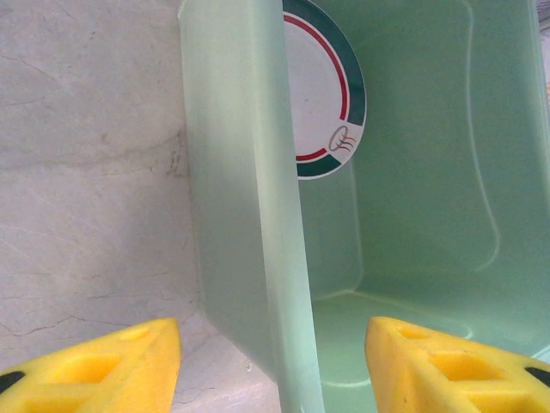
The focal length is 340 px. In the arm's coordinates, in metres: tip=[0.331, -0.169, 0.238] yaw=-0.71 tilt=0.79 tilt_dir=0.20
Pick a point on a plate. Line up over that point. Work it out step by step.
Plate: pixel (327, 85)
Going straight down, the gripper lands at: (131, 284)
Error right in the image ≈ 0.174 m
Error up in the image ≈ 0.197 m
Image right, in the arm's axes = (cos(yaw), sin(yaw)) = (cos(-0.71), sin(-0.71)) = (0.758, -0.652)
Image up, in the arm's axes = (-sin(yaw), cos(yaw)) = (0.652, 0.758)
Move = error right * image right + error up * image up = 0.174 * (0.758, -0.652) + 0.197 * (0.652, 0.758) = (0.260, 0.036) m
Goal = tip + move = (0.331, -0.169) + (0.260, 0.036) = (0.591, -0.133) m
Distance to move = sqrt(0.260^2 + 0.036^2) = 0.262 m
Already lined up (within 0.02 m)? 0.262 >= 0.02, so no
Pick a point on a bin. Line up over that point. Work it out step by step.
Bin: pixel (426, 232)
Going straight down, the gripper lands at: (131, 284)
Error right in the image ≈ 0.259 m
Error up in the image ≈ 0.044 m
Image right, in the arm's axes = (cos(yaw), sin(yaw)) = (cos(-0.71), sin(-0.71)) = (0.758, -0.652)
Image up, in the arm's axes = (-sin(yaw), cos(yaw)) = (0.652, 0.758)
Move = error right * image right + error up * image up = 0.259 * (0.758, -0.652) + 0.044 * (0.652, 0.758) = (0.225, -0.136) m
Goal = tip + move = (0.331, -0.169) + (0.225, -0.136) = (0.556, -0.305) m
Distance to move = sqrt(0.225^2 + (-0.136)^2) = 0.263 m
Already lined up (within 0.02 m)? 0.263 >= 0.02, so no
